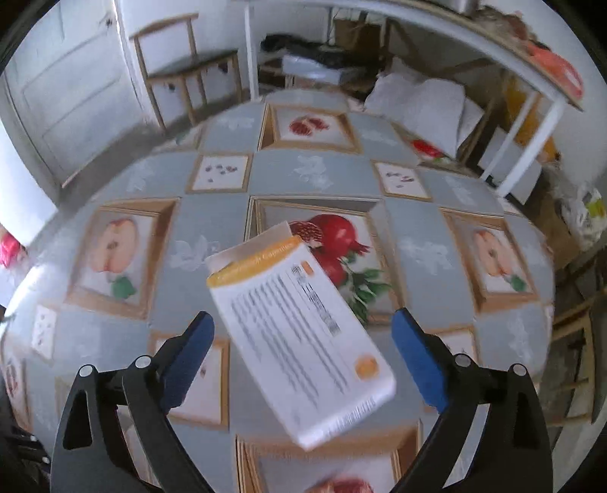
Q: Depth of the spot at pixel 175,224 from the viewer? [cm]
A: About 20.4 cm.
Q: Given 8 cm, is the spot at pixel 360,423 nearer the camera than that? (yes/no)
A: no
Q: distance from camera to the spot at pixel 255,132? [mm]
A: Roughly 284 mm from the viewpoint.
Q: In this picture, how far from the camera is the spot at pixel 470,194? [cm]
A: It's roughly 25.8 cm from the lens.
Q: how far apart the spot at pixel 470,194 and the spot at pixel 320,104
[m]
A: Best guess: 0.283 m.
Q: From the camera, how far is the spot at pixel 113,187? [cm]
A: Looks like 22.6 cm.
